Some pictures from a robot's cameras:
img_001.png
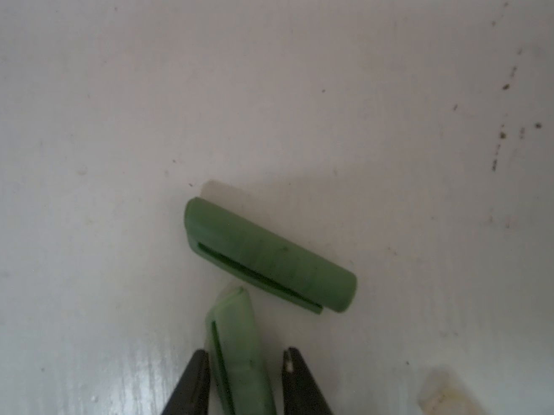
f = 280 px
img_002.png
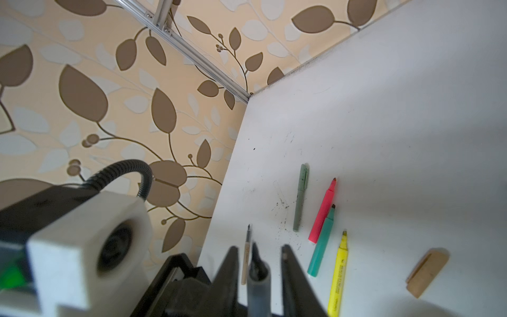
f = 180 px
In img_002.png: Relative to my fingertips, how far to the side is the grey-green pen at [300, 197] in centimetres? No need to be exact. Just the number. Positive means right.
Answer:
+9
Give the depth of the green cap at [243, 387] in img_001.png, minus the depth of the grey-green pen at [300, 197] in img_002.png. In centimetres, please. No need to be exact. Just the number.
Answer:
-29
